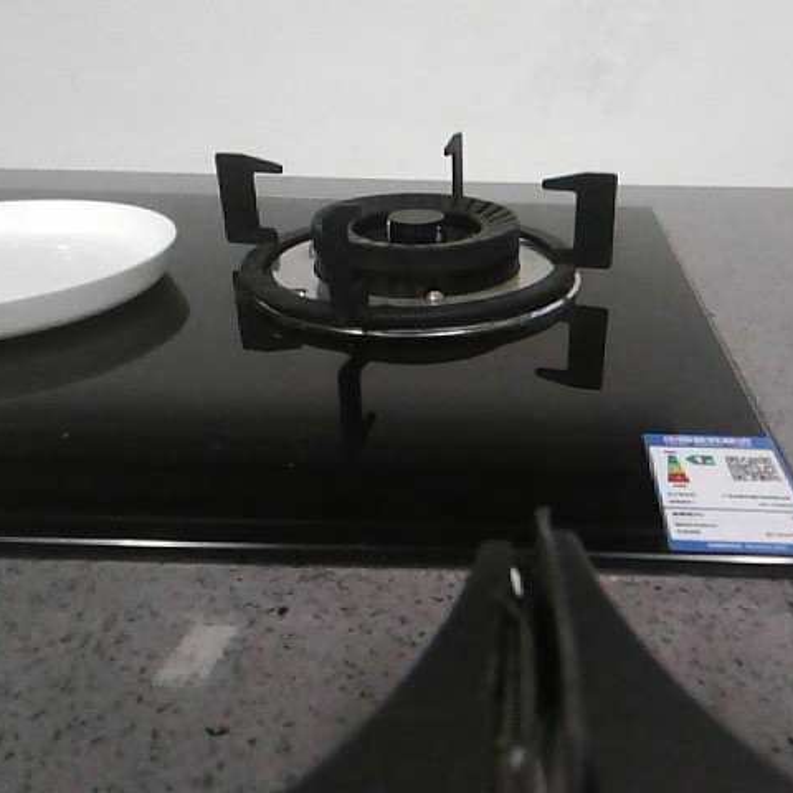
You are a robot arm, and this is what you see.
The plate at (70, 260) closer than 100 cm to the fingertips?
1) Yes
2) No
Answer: 1) Yes
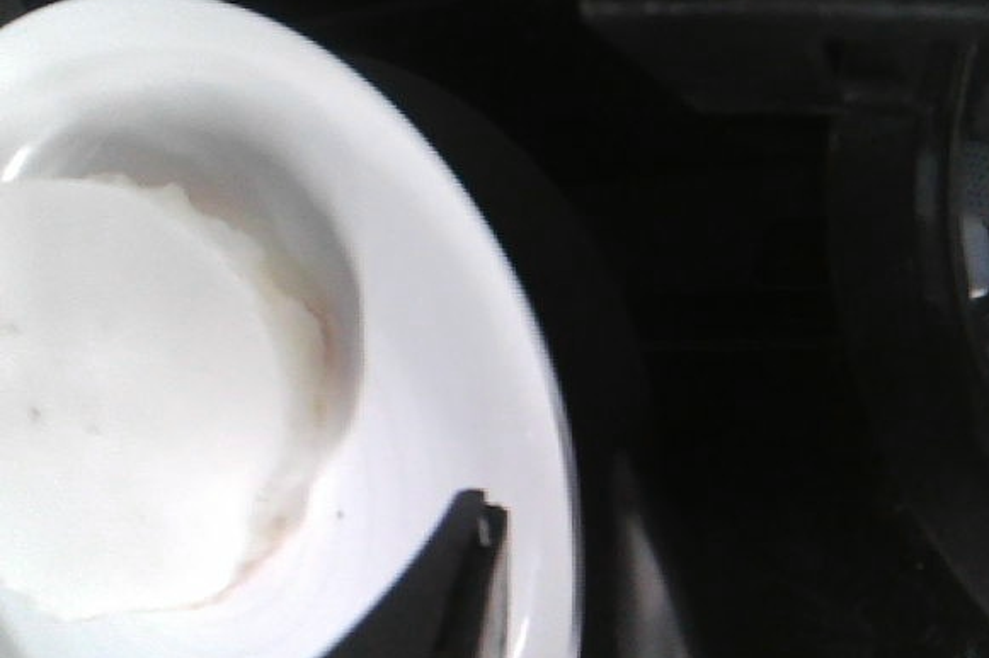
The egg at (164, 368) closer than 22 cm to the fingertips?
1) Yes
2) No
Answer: 1) Yes
